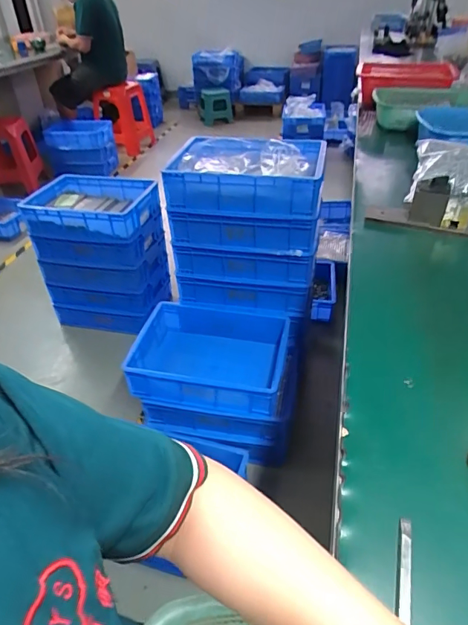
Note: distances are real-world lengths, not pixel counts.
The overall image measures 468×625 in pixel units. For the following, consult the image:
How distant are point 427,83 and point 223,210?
2.291ft

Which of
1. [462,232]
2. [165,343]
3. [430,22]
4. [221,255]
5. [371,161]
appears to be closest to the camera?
[462,232]

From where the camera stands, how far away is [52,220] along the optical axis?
4.805 ft

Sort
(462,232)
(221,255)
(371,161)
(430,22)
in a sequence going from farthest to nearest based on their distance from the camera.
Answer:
(430,22) > (221,255) > (371,161) > (462,232)

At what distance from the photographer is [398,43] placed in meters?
1.979

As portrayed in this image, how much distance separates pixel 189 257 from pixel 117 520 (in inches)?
40.24

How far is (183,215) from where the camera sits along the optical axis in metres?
1.163

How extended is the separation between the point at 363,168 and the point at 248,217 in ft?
0.981

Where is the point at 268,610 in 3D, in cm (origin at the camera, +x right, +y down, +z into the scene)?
(2.1, 18.2, 26.7)

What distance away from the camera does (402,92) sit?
4.031 ft

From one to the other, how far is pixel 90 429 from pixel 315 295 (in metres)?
1.644

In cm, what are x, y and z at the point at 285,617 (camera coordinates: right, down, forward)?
(3.1, 18.2, 26.1)

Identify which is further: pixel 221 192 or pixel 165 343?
pixel 165 343

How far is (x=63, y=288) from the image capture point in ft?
5.315

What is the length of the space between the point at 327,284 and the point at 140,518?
162.6 cm

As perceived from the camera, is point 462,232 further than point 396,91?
No

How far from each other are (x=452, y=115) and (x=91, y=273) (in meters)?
1.194

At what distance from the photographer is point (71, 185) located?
1636mm

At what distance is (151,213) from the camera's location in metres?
1.562

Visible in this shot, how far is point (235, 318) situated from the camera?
131.4cm

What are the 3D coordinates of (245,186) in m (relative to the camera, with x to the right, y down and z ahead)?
(0.028, -0.310, 1.078)

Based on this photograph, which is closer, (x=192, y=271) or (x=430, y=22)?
(x=192, y=271)

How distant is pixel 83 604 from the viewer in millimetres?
201
